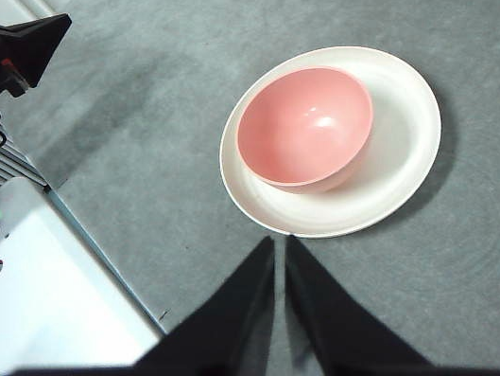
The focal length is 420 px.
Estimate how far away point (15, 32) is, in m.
0.425
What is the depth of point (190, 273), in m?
0.384
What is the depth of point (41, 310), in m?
0.411
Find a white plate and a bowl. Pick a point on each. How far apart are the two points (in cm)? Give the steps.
White plate: at (405, 132), depth ≈ 37.5 cm
Bowl: at (304, 127), depth ≈ 40.8 cm
Offset across the image ≈ 8.7 cm
Depth offset = 40.8 − 37.5 = 3.3 cm
Straight-line distance = √(offset across the image² + depth offset²) = √(8.7² + 3.3²) = 9.3 cm
